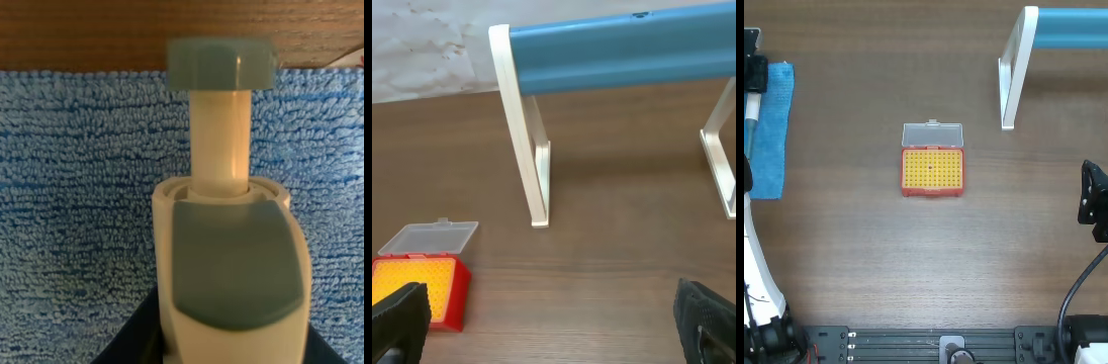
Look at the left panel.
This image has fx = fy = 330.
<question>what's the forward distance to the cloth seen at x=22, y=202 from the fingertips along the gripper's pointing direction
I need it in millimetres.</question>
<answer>11 mm</answer>
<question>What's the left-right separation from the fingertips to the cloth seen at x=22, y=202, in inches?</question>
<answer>2.2 in to the left</answer>
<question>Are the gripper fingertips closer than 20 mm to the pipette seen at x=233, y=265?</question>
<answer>no</answer>
